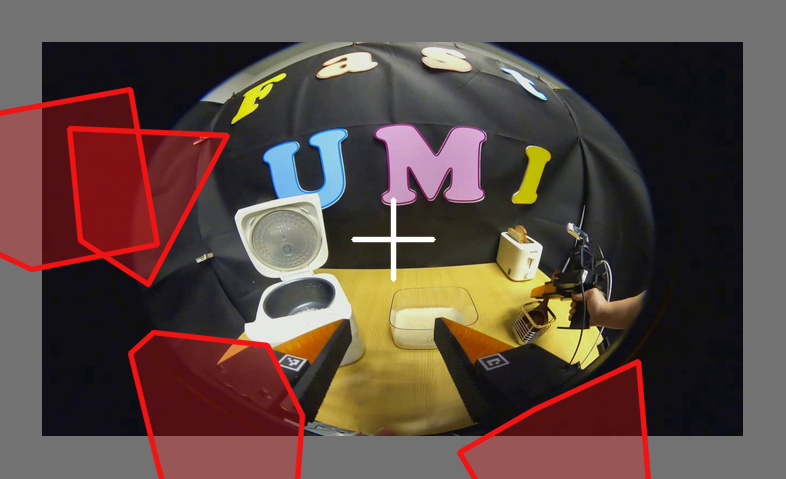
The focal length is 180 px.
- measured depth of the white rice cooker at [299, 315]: 26.2 cm.
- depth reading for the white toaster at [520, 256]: 51.6 cm.
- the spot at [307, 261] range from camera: 47.8 cm.
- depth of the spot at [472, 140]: 42.0 cm.
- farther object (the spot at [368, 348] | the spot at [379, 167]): The spot at [379, 167].
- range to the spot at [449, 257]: 70.7 cm.
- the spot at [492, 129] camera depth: 38.6 cm.
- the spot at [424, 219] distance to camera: 60.4 cm.
